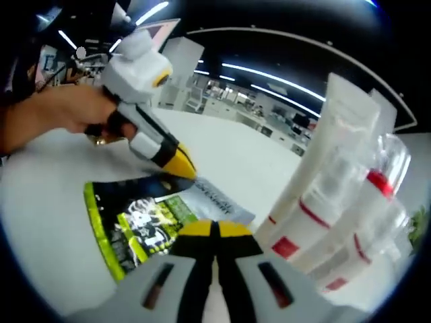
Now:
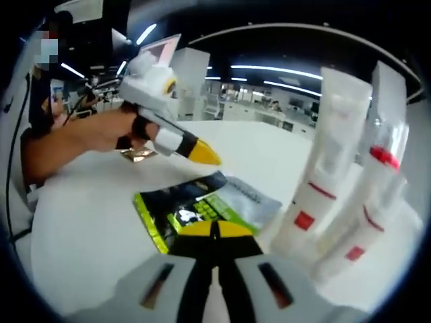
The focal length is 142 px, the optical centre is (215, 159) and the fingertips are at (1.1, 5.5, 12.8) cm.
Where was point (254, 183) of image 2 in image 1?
[227, 189]
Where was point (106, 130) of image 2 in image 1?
[80, 112]
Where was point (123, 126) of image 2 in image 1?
[99, 114]
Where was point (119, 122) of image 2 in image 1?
[96, 107]
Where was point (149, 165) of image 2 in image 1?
[111, 150]
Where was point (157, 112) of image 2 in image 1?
[140, 104]
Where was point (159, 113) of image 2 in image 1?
[143, 106]
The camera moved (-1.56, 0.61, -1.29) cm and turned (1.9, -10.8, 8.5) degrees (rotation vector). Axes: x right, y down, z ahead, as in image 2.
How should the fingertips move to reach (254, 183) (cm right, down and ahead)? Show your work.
In image 1: (227, 189)
Lens distortion: small
Without the rotation = (227, 189) rotated by (-1.9, 10.8, -8.5) degrees = (260, 191)
Parallax in y = 191 − 183 = 8 px, too small to triangulate
Depth ≈ 24.0 cm
Right of the camera ≈ 6.9 cm
Down from the camera ≈ 4.1 cm
Offset = (right, down, depth) − fingertips = (6.9, 4.1, 24.0) − (1.1, 5.5, 12.8) = (5.8, -1.4, 11.2) cm
Would the fingertips close on that exact spot? no
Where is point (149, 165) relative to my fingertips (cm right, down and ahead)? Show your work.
In image 1: (111, 150)
Lens distortion: too large to triangulate
Depth ≈ 23.2 cm
Right of the camera ≈ -11.7 cm
Down from the camera ≈ 0.9 cm
Offset = (right, down, depth) − fingertips = (-11.7, 0.9, 23.2) − (1.1, 5.5, 12.8) = (-12.8, -4.6, 10.4) cm
Would the fingertips close on that exact spot? no
